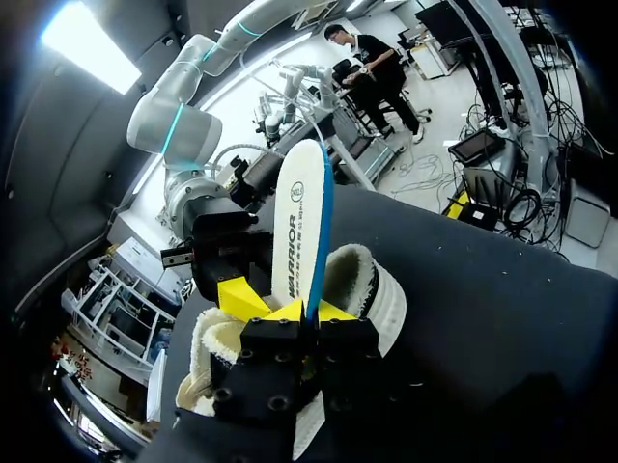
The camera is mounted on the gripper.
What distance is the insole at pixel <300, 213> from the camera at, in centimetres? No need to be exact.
12 cm
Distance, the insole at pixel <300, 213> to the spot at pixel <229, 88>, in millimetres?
4898 mm
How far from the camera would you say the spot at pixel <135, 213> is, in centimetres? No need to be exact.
358 cm
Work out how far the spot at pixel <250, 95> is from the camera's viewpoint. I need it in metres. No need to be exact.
3.65 m
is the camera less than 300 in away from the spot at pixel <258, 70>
yes
